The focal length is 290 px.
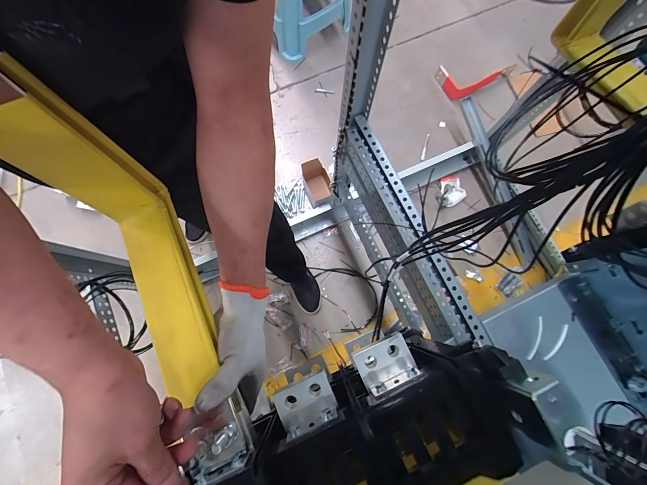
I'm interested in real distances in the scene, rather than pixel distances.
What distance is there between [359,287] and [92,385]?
1.007 meters

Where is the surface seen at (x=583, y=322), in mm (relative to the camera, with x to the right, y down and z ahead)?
(499, 153, 558)

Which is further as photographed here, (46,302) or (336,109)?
(336,109)

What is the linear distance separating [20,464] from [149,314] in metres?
1.270

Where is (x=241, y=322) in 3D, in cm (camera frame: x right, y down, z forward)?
(-9.3, 9.1, 33.1)

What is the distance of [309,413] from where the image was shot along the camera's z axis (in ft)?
1.015

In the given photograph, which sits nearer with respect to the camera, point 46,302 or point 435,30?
point 46,302

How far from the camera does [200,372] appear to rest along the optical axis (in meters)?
0.309

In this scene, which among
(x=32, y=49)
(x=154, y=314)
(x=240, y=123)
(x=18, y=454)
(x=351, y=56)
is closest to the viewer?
(x=32, y=49)

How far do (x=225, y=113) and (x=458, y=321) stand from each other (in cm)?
53.2

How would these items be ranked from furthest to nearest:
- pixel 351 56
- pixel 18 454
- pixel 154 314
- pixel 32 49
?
pixel 18 454 → pixel 351 56 → pixel 154 314 → pixel 32 49

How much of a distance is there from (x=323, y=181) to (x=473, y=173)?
645mm

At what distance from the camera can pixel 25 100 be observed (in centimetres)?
20.7

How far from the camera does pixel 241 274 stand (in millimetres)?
334

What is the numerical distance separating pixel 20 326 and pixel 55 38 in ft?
0.601

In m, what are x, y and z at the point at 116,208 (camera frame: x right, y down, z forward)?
(-0.243, -0.039, 0.341)

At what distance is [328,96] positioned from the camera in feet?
4.331

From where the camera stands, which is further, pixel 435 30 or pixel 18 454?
pixel 435 30

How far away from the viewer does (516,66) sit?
1.257m

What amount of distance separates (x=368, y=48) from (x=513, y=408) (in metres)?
0.535

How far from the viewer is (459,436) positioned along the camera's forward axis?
261 millimetres

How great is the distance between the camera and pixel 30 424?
1.024 meters

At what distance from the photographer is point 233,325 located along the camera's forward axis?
0.326 metres
